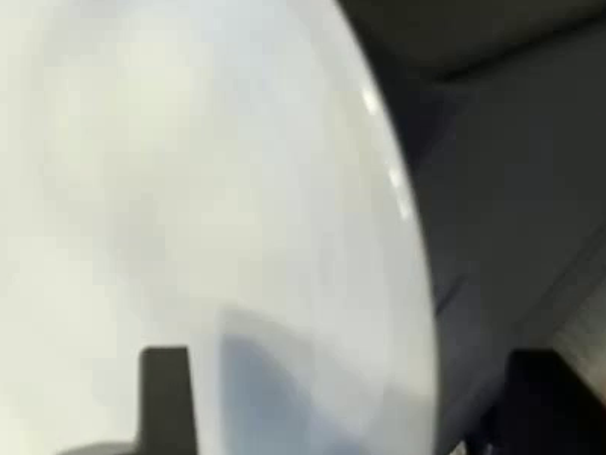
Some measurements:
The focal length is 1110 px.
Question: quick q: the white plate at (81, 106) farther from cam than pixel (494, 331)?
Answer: no

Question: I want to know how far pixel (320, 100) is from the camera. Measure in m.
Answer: 0.138

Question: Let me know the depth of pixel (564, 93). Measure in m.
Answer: 0.187

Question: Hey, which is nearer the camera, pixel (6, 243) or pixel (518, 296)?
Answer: pixel (6, 243)

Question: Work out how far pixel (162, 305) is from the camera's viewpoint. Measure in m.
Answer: 0.177

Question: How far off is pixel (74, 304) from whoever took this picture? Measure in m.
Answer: 0.196

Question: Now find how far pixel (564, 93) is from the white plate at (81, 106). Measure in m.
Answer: 0.077

